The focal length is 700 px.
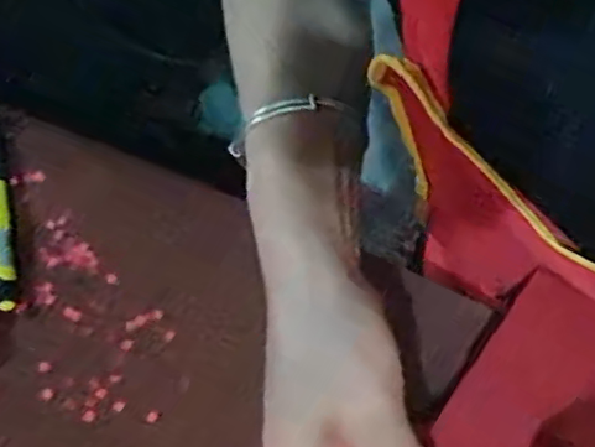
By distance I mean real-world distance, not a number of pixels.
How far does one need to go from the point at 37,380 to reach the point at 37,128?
142 mm

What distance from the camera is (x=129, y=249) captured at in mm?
404

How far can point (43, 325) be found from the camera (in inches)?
15.58

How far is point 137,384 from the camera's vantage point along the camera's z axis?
14.52 inches

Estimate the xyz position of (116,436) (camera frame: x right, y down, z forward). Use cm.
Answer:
(-8.0, 10.1, 36.2)

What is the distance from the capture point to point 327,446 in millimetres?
251

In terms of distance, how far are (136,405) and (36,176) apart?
0.470ft

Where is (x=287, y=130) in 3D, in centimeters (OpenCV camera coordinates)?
(-0.1, -3.8, 30.1)

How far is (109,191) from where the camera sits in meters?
0.42

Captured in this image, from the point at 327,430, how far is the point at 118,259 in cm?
18.9

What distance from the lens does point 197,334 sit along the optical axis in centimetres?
37.2

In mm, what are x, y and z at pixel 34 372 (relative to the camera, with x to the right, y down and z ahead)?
(-121, 73, 384)

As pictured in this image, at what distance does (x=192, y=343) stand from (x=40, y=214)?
0.379ft

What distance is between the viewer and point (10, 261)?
41.0cm

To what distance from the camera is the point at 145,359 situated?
1.217 ft

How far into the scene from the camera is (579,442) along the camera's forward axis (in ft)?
0.88
